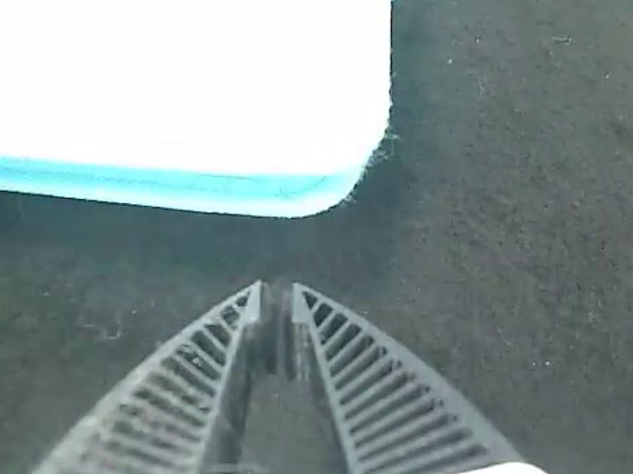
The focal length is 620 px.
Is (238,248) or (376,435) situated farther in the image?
(238,248)

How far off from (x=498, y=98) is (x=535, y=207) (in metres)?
0.047

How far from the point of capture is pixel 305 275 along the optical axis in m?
0.194

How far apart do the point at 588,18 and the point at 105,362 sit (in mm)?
234

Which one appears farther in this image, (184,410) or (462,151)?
(462,151)

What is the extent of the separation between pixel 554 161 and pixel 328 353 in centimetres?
14.9

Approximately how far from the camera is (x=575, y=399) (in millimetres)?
190

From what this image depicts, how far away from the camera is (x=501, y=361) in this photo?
0.627 ft

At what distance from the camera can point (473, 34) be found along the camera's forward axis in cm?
24.7

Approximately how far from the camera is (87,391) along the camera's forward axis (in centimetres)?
17.0

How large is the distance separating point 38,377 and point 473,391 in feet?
0.405

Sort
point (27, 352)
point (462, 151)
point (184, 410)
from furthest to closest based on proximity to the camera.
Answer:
point (462, 151) → point (27, 352) → point (184, 410)

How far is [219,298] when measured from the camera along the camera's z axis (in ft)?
0.611

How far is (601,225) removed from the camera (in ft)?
0.715

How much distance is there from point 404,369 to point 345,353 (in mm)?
11

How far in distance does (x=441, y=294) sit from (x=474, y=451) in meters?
0.108

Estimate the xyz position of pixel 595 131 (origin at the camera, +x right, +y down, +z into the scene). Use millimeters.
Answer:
(107, -41, 235)

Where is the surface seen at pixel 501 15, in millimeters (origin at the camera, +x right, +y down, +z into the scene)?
(77, -92, 253)

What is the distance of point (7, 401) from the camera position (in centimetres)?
16.7

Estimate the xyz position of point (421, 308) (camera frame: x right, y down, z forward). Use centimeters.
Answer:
(3.3, 2.3, 19.4)

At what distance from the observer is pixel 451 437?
95 millimetres

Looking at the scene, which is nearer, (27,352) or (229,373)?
(229,373)

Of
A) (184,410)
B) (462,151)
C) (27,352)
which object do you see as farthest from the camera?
(462,151)
